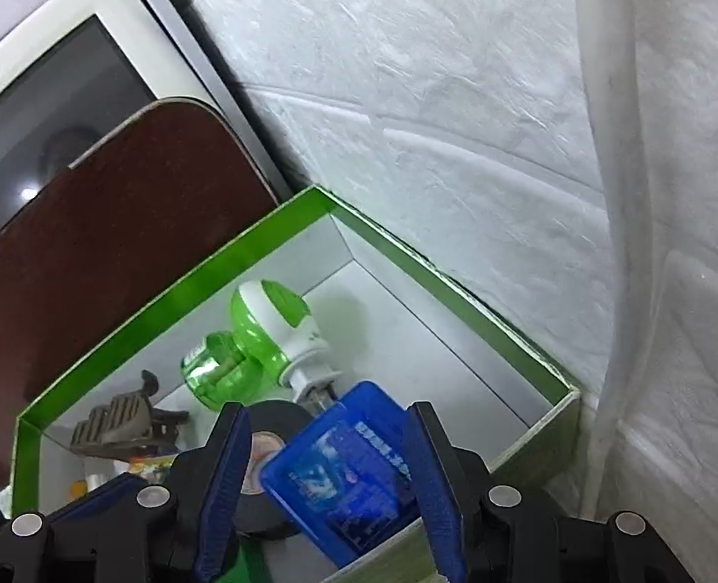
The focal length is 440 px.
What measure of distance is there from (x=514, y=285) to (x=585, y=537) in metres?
0.082

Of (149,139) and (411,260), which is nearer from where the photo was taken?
(411,260)

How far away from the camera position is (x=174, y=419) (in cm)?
25.6

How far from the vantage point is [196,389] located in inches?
8.99

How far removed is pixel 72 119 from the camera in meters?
0.231

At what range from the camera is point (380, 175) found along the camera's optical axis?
6.86 inches

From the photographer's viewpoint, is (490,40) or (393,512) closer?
(490,40)

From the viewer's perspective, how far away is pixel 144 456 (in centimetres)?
24.0

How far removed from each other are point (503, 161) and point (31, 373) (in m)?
0.317

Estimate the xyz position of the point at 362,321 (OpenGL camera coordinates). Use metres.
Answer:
(0.002, -0.019, -0.274)

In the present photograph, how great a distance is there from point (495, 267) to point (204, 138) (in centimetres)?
18.7

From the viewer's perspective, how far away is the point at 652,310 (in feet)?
0.255

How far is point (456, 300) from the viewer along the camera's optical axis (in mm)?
179

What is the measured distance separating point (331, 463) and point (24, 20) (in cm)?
33.6

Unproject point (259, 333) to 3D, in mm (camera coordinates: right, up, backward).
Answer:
(-51, -22, -221)

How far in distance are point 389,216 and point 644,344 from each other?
0.436ft

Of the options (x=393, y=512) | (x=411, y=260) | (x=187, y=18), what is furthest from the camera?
(x=187, y=18)

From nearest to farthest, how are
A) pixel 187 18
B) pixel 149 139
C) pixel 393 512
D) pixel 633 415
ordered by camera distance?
1. pixel 633 415
2. pixel 393 512
3. pixel 149 139
4. pixel 187 18

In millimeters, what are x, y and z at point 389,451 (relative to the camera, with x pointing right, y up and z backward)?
(11, -54, -142)

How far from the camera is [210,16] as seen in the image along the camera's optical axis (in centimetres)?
21.3

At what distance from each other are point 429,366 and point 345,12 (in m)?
0.180

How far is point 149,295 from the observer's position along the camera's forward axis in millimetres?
265

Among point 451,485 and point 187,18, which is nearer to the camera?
point 451,485
